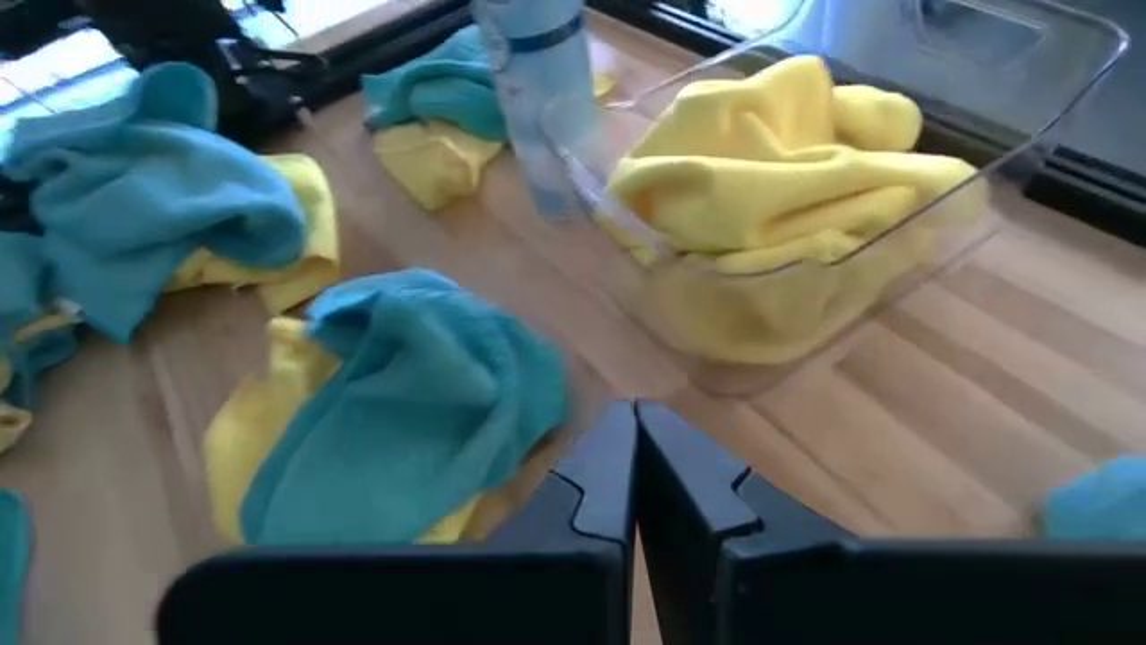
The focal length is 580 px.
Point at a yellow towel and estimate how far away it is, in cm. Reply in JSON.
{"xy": [770, 176], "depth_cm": 26.0}
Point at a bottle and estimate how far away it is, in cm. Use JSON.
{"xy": [534, 38], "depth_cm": 31.1}
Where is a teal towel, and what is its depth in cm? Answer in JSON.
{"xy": [419, 427], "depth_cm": 25.3}
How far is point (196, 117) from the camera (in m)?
0.438
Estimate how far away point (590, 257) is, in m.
0.386
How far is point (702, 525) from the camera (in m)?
0.064
